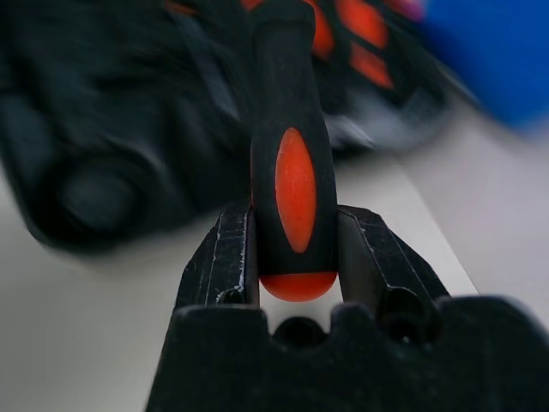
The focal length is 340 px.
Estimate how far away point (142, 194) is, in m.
0.17
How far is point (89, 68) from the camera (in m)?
0.19
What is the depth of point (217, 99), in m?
0.20
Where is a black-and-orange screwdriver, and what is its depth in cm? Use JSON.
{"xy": [292, 137], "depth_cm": 10.2}
